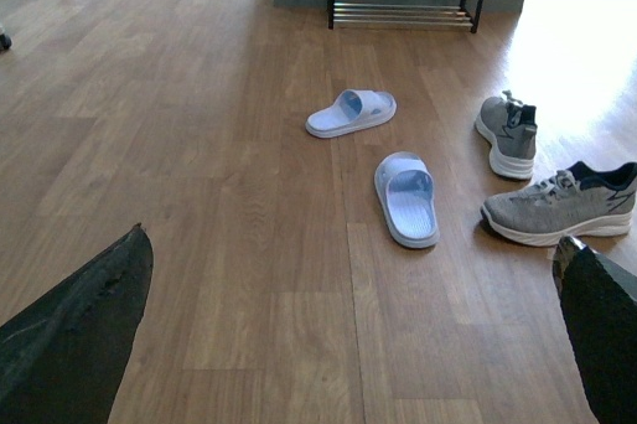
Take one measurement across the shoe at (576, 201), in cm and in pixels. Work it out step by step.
Real span ≈ 24.7 cm
Edges: (483, 216), (635, 193)
Span in pixels = √((635 − 483)² + (216 − 193)²) = 154 px
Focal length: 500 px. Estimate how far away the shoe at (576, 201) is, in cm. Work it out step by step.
Depth = focal length × real span ÷ span in pixels = 500 × 24.7 ÷ 154 = 80.2 cm
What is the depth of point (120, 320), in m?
0.087
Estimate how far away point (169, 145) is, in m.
1.052
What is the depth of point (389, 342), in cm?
65.9
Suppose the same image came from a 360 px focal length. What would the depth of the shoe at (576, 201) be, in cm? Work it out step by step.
Depth = focal length × real span ÷ span in pixels = 360 × 24.7 ÷ 154 = 57.7 cm
